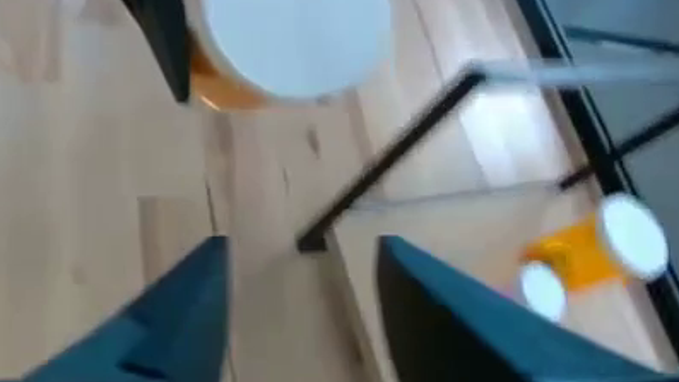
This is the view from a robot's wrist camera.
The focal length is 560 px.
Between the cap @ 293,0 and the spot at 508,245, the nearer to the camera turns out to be the cap @ 293,0.
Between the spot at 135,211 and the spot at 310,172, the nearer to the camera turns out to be the spot at 135,211.
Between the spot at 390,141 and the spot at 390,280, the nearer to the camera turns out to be the spot at 390,280.
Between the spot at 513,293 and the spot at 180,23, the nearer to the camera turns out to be the spot at 180,23.
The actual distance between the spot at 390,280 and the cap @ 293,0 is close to 0.066 metres.
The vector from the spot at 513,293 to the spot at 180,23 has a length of 0.213 metres.
